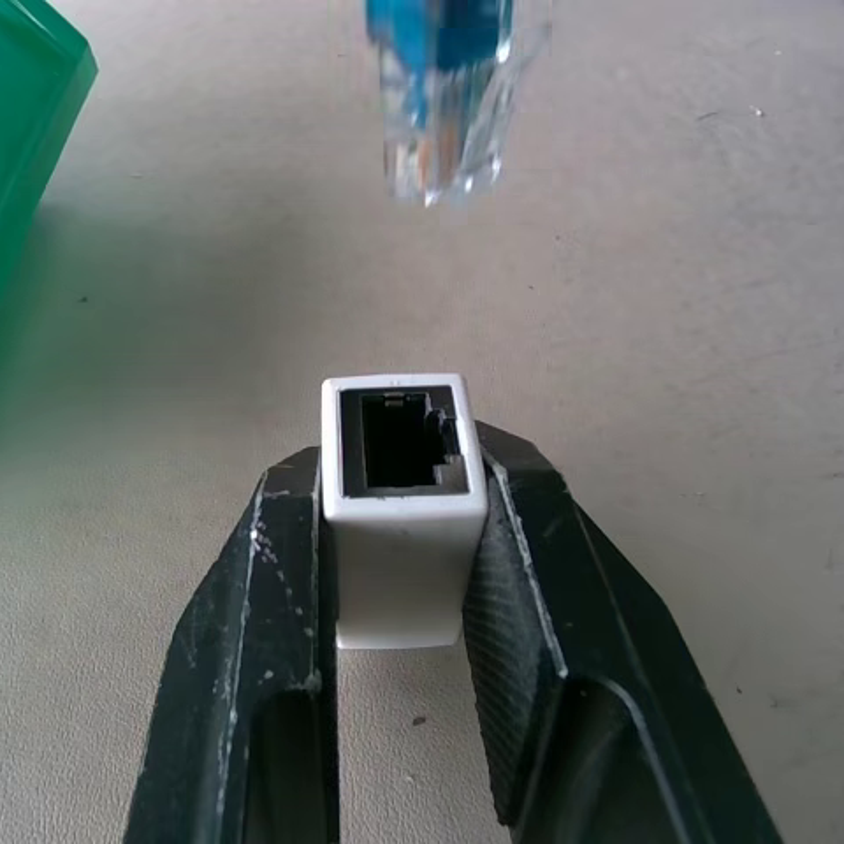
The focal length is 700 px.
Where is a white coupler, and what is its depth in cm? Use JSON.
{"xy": [400, 500], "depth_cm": 7.6}
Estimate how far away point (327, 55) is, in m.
0.215
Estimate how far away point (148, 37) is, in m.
0.232
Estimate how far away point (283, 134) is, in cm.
18.6
